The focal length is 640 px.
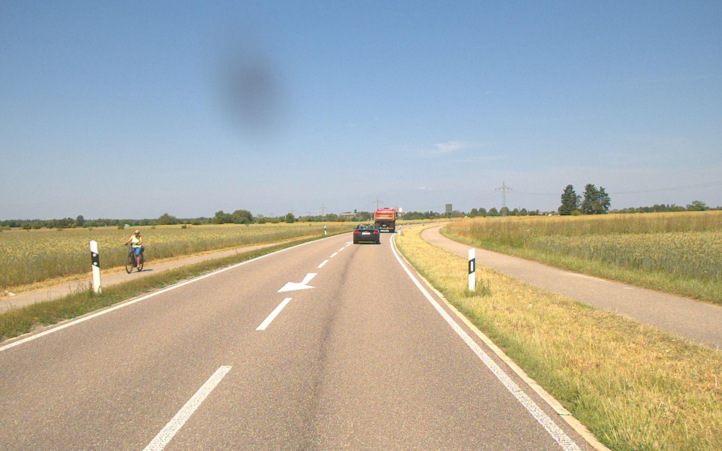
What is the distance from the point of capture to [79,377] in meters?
6.18

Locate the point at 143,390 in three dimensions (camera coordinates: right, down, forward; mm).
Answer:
(-1955, 1414, 5751)

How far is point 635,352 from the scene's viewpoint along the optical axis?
7470 mm

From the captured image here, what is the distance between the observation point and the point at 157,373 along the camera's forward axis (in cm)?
640

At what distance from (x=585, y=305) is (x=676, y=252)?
10.9 meters

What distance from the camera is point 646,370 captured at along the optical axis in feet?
21.2

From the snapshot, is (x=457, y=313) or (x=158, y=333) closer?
(x=158, y=333)

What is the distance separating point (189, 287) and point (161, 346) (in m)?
6.71

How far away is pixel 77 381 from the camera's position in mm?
6082

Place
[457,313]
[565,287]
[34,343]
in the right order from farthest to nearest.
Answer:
[565,287] > [457,313] > [34,343]

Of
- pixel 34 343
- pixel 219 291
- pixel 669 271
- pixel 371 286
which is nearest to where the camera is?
pixel 34 343

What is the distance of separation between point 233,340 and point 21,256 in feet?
56.9

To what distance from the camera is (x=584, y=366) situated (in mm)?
6401

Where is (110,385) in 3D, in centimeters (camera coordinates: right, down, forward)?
(-233, 142, 596)

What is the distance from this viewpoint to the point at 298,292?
44.5 ft

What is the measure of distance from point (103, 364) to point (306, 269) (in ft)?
42.8

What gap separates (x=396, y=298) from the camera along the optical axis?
1260 cm

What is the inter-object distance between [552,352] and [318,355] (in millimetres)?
2631

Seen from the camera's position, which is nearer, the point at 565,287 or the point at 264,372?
the point at 264,372

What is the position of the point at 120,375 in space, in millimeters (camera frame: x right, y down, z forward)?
(-2340, 1396, 6230)

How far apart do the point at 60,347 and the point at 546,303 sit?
320 inches

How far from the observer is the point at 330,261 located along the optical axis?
23.6 metres
